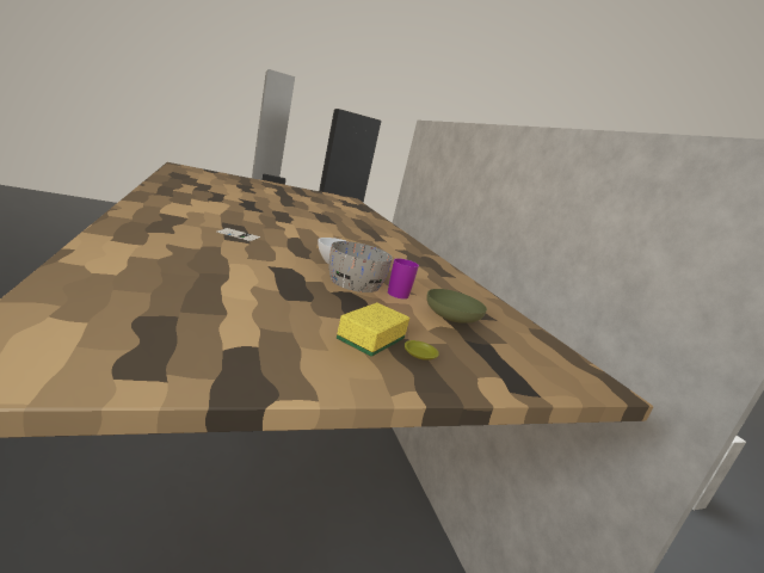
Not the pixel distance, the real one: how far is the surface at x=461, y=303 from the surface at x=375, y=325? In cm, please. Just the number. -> 31.1
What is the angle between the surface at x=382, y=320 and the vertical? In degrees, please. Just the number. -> 90
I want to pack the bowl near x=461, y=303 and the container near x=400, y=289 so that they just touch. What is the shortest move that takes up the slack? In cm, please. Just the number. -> 3.8
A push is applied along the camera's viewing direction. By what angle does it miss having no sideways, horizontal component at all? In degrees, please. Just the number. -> 72
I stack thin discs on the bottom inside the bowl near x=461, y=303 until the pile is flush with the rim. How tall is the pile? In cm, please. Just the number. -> 3.1
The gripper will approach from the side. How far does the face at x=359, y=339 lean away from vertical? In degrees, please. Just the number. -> 1
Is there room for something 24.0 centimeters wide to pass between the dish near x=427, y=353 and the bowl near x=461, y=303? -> no
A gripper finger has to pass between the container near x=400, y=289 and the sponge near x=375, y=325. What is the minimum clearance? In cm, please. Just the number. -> 15.5
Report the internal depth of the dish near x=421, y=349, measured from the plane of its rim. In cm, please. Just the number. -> 0.6
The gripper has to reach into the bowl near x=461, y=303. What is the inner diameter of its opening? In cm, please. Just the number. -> 11.3
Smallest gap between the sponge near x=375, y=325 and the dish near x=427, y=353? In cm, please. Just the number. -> 1.4
